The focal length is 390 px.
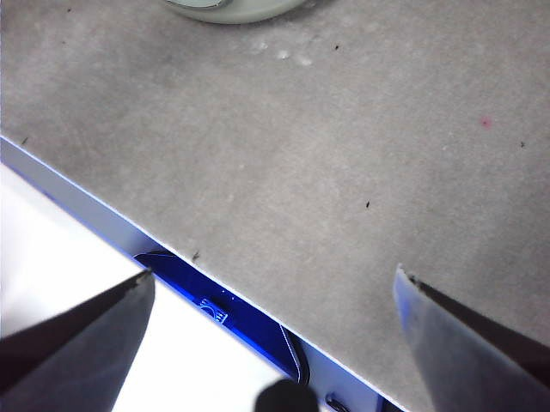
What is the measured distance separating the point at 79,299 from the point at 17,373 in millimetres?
313

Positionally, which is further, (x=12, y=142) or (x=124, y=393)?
(x=12, y=142)

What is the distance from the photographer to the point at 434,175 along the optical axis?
1.147 ft

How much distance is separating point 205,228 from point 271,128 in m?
0.12

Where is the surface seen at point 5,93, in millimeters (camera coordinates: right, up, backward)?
(-291, 117, -407)

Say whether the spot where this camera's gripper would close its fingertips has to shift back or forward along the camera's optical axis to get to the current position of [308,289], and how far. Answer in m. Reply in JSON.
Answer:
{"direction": "forward", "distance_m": 0.201}

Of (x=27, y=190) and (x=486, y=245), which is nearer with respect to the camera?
(x=486, y=245)

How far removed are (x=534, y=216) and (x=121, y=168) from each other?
0.38 meters

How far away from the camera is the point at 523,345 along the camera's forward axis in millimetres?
86

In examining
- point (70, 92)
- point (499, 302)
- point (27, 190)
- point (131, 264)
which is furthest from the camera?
point (70, 92)

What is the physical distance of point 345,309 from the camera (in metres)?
0.33

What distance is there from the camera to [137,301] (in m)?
0.11

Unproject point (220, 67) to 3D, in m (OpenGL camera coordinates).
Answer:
(-0.063, 0.141, -0.397)

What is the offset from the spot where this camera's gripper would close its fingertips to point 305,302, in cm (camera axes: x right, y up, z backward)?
(2.0, -5.8, -19.9)

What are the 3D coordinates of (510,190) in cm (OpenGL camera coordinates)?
(19.9, 1.3, -34.0)

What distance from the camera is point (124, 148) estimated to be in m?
0.38

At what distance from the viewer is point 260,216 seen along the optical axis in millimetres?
355

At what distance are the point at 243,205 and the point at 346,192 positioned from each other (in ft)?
0.31

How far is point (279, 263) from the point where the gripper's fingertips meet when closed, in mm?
211

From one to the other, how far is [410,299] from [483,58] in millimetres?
342

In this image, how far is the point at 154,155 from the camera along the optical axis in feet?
1.24

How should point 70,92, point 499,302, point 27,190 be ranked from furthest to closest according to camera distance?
point 70,92
point 27,190
point 499,302

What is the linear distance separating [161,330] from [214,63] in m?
0.27

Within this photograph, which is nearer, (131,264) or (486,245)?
(486,245)

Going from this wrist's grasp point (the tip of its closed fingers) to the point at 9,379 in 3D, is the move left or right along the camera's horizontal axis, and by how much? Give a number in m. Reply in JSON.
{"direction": "left", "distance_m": 0.047}

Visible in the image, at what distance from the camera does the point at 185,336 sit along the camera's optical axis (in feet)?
1.09

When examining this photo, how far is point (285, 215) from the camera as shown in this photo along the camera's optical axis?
1.158 feet
